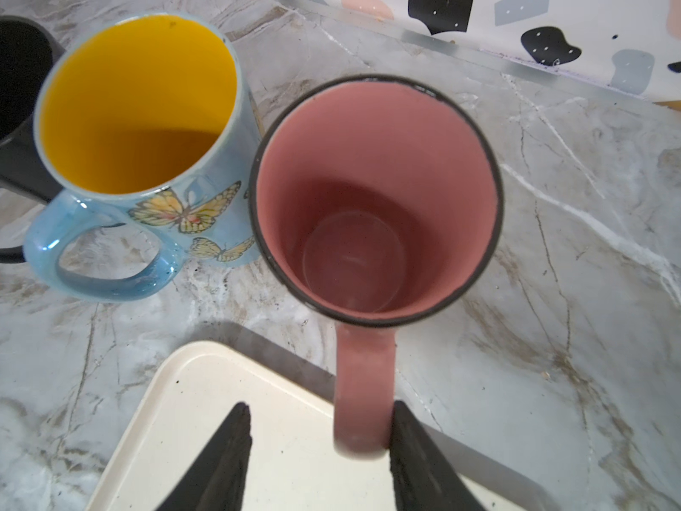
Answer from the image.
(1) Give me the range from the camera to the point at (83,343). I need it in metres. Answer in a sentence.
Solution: The z-distance from the camera to the point at (83,343) is 0.195 metres.
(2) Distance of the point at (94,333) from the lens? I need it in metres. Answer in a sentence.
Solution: The point at (94,333) sits 0.197 metres from the camera.
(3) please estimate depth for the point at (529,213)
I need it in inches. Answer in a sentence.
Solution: In camera coordinates, the point at (529,213) has a depth of 8.9 inches.
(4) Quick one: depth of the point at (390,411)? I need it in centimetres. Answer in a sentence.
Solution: The point at (390,411) has a depth from the camera of 9.0 centimetres.
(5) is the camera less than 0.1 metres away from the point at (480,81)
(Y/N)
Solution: N
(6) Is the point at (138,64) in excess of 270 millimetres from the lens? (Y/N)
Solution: N
